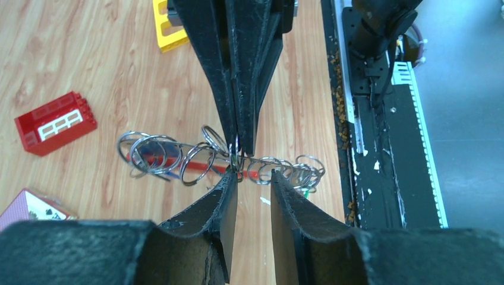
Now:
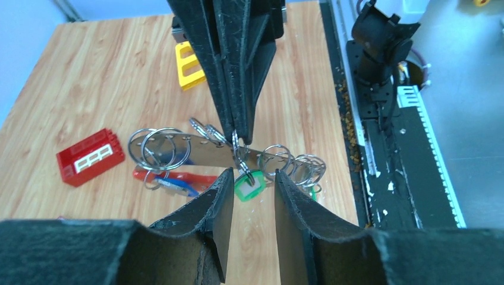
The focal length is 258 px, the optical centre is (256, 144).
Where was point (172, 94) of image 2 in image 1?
[149, 55]
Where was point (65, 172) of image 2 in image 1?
[27, 139]
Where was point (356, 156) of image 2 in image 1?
[344, 133]
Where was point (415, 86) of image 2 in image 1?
[409, 63]
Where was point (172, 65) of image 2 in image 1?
[149, 22]
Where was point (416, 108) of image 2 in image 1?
[408, 86]
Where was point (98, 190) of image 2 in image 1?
[68, 161]
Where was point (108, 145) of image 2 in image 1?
[77, 111]
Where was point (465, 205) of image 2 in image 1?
[445, 185]
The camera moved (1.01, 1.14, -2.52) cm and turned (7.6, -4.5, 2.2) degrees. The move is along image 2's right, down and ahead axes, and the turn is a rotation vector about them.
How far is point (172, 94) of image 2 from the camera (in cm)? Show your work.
Same point in image 1: (149, 55)
Lens distortion: small
Corrected for the turn = (149, 55) rotated by (-7.6, 4.5, -2.2) degrees = (173, 97)
Parallax in y = 97 − 94 = 3 px, too small to triangulate
Depth by eye ≈ 54.1 cm
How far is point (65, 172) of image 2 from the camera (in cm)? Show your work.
Same point in image 1: (27, 139)
Lens distortion: small
Corrected for the turn = (27, 139) rotated by (-7.6, 4.5, -2.2) degrees = (60, 181)
Parallax in y = 181 − 172 = 9 px, too small to triangulate
Depth by eye ≈ 44.5 cm
